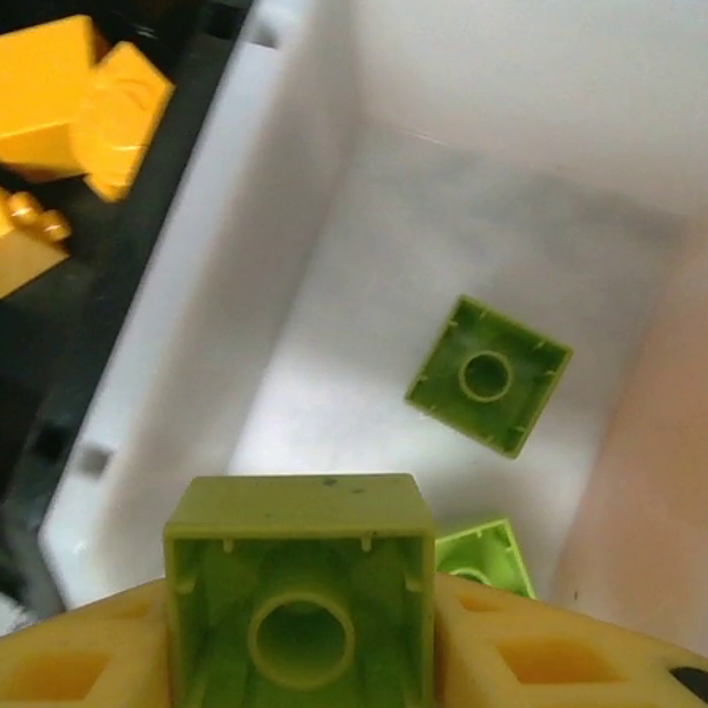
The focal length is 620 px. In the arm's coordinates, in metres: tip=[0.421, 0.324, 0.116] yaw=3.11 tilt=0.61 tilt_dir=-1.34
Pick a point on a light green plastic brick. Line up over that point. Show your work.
Light green plastic brick: at (299, 597)
Going straight down, the gripper lands at: (304, 604)
Gap right in the image ≈ 0.003 m
Gap up in the image ≈ 0.005 m
Image right, in the arm's axes = (cos(yaw), sin(yaw)) = (cos(3.11), sin(3.11)) = (-1.000, 0.032)
Image up, in the arm's axes = (-sin(yaw), cos(yaw)) = (-0.032, -1.000)
Move = gap right · image right + gap up · image up = 0.003 · (-1.000, 0.032) + 0.005 · (-0.032, -1.000) = (-0.003, -0.005) m
New position = tip + move = (0.421, 0.324) + (-0.003, -0.005) = (0.418, 0.319) m
Distance to move = √((-0.003)² + (-0.005)²) = 0.006 m
Lined up before the move (within 0.02 m)? 0.006 < 0.02, so yes
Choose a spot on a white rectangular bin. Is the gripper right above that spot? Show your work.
White rectangular bin: at (532, 99)
Going straight down, the gripper lands at: (304, 604)
Gap right in the image ≈ 0.049 m
Gap up in the image ≈ 0.106 m
Image right, in the arm's axes = (cos(yaw), sin(yaw)) = (cos(3.11), sin(3.11)) = (-1.000, 0.032)
Image up, in the arm's axes = (-sin(yaw), cos(yaw)) = (-0.032, -1.000)
Move = gap right · image right + gap up · image up = 0.049 · (-1.000, 0.032) + 0.106 · (-0.032, -1.000) = (-0.052, -0.104) m
New position = tip + move = (0.421, 0.324) + (-0.052, -0.104) = (0.369, 0.220) m
Distance to move = √((-0.052)² + (-0.104)²) = 0.116 m
Lined up (within 0.02 m)? 0.116 ≥ 0.02, so no
